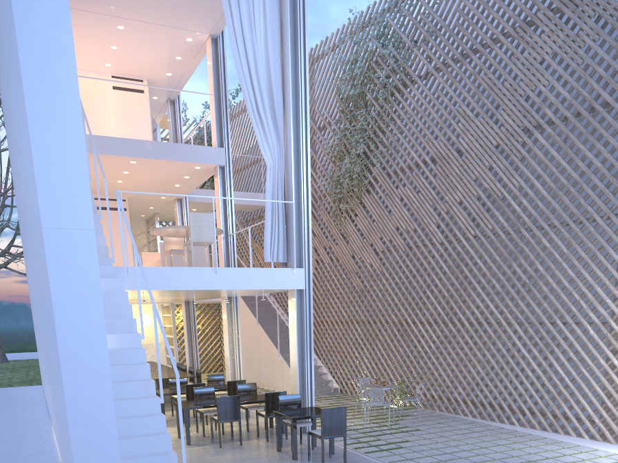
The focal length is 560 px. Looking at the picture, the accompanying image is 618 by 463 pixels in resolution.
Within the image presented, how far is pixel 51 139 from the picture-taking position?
2.39m

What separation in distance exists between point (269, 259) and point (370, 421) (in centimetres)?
180

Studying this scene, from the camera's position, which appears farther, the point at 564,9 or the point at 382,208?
the point at 382,208

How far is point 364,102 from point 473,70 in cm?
159

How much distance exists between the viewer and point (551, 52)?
5225 mm

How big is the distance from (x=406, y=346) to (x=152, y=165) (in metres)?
3.28

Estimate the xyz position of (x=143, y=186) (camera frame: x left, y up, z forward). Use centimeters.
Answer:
(200, 49, 755)

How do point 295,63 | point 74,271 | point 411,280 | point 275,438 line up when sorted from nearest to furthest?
point 74,271, point 275,438, point 295,63, point 411,280

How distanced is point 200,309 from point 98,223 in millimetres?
5472

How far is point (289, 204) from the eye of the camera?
496 centimetres

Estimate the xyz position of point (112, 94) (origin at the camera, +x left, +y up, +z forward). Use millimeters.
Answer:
(2269, 1450, 7607)

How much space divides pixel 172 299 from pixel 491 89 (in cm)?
405

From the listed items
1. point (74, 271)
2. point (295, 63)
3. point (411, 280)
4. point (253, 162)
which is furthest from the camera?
point (253, 162)

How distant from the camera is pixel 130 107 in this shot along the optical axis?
7.68 meters

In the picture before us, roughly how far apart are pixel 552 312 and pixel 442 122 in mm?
2198

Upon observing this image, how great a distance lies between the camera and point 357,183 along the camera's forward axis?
7.17 meters

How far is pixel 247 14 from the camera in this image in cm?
507

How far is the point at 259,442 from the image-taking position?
4.40 metres

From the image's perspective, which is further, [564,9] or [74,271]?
[564,9]

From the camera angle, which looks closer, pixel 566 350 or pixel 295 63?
pixel 566 350

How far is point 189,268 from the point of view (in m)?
4.46

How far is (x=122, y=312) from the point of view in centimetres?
387

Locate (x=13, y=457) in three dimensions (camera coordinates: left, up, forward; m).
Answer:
(2.32, -1.65, 4.08)
